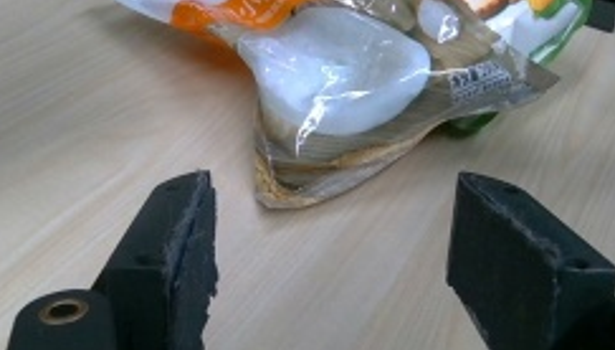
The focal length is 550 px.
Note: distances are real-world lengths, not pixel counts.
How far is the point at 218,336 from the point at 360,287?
57 millimetres

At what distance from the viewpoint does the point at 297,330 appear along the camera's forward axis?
0.195 m

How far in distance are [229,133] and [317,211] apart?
6.3cm

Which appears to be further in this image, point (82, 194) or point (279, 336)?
point (82, 194)

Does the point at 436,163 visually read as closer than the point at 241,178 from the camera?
No

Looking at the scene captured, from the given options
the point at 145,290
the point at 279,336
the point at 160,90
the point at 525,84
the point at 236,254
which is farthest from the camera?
the point at 160,90

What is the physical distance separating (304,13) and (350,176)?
95mm

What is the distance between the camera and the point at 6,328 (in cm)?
18.2

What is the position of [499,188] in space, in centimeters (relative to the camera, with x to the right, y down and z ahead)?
(3.3, 0.2, 9.5)

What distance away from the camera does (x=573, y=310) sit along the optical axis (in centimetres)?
7.3

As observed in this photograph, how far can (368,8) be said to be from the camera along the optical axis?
288 millimetres

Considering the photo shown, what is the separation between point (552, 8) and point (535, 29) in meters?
0.020

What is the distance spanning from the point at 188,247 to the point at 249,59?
17.8 cm

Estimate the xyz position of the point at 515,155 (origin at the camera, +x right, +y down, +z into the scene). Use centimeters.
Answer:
(10.4, -0.9, 27.9)

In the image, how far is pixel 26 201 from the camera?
22.1 cm

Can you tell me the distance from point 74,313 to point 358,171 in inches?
7.45

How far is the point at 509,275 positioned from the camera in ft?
0.275

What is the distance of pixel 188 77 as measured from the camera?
0.964 ft

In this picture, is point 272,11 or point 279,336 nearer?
point 279,336

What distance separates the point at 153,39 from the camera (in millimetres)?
316

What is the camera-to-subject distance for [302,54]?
25.9cm

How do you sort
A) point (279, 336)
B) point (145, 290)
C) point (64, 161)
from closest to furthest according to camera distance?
point (145, 290)
point (279, 336)
point (64, 161)

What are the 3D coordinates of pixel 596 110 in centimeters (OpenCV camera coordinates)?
(16.3, -3.6, 31.6)
